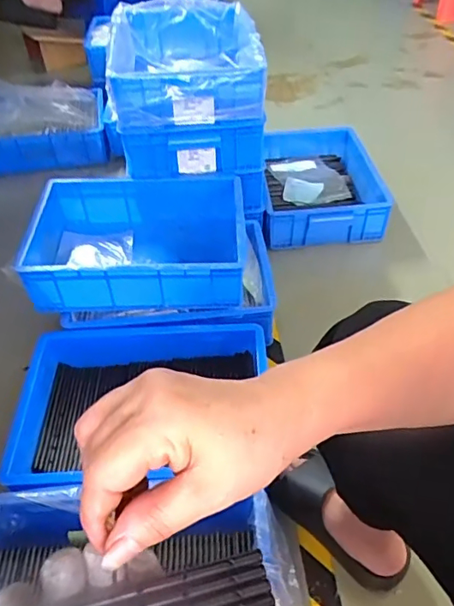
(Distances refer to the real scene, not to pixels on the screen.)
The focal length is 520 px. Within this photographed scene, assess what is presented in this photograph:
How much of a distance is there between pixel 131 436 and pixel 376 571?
1.900 feet

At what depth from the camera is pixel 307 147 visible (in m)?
1.613

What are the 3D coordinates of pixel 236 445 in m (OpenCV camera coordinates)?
(0.005, 0.067, 0.237)

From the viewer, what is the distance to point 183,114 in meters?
1.132

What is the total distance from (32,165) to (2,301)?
465 mm

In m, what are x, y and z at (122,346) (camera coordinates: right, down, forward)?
(-0.194, 0.083, 0.971)

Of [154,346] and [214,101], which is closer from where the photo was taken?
[154,346]

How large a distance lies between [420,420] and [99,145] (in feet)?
5.270

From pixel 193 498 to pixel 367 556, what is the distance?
0.516 meters

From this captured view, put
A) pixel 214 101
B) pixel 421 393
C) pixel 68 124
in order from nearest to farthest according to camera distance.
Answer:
pixel 421 393 < pixel 214 101 < pixel 68 124

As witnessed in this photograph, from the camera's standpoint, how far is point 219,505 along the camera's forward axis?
236 millimetres

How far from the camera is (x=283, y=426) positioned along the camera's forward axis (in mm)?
252

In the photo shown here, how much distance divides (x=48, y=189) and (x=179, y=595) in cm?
105.1

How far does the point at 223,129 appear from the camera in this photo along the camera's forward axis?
1143 millimetres

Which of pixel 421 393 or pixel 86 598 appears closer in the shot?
pixel 86 598

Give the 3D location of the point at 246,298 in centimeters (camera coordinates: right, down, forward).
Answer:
(4.0, -0.7, 106.5)

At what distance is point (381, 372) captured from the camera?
29.9cm

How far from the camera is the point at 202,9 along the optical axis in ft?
4.751

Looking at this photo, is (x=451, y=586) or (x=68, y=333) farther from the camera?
(x=68, y=333)

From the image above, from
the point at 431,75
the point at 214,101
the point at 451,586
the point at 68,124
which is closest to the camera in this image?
the point at 451,586

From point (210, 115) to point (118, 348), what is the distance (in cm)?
52.9

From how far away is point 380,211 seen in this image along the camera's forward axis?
126.5 cm

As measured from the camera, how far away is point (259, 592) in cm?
27.0
